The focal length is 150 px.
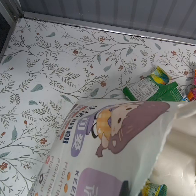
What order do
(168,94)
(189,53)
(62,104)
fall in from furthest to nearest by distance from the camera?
1. (189,53)
2. (62,104)
3. (168,94)

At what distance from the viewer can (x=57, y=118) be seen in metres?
0.409

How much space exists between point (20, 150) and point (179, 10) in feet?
1.840

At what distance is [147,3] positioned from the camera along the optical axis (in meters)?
0.435

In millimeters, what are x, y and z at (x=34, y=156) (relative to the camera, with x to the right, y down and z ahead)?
(-140, 127, 380)

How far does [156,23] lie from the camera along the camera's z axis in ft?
1.590

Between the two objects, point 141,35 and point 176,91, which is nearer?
point 176,91

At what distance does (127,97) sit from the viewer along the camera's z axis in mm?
404

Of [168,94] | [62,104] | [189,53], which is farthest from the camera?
[189,53]

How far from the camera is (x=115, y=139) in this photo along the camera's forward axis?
110 mm

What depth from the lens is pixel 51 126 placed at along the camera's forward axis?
0.403 m

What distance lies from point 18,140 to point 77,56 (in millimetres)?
256

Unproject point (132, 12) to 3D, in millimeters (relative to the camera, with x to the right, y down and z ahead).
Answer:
(112, -254, 475)

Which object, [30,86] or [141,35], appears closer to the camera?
[30,86]

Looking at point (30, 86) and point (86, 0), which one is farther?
point (86, 0)

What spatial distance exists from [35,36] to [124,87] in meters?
0.306

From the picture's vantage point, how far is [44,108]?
0.421 m

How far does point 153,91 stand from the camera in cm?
38.5

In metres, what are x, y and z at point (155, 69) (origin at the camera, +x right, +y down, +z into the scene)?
(0.174, -0.078, 0.424)

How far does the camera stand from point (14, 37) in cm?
50.3

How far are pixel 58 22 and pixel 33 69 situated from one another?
0.174 m

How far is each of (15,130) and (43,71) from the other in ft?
0.518

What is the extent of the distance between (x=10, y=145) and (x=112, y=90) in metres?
0.272
